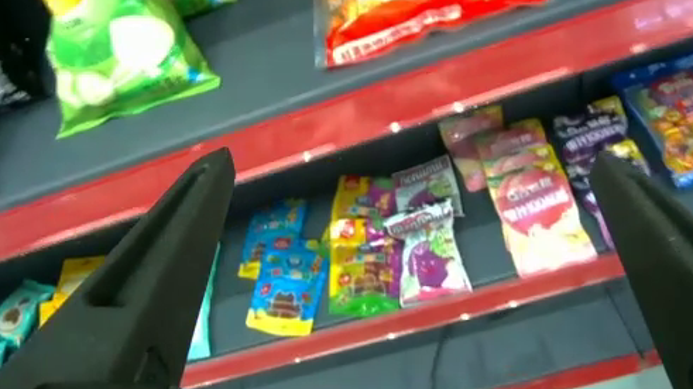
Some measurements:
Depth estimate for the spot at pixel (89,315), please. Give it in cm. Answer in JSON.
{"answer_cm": 7.7}

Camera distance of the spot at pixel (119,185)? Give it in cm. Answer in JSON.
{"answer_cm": 40.3}

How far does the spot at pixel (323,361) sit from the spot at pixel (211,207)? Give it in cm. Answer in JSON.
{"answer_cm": 100.6}

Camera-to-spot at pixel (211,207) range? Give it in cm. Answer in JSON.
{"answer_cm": 10.9}

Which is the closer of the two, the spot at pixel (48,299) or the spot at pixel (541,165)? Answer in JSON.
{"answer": "spot at pixel (541,165)"}

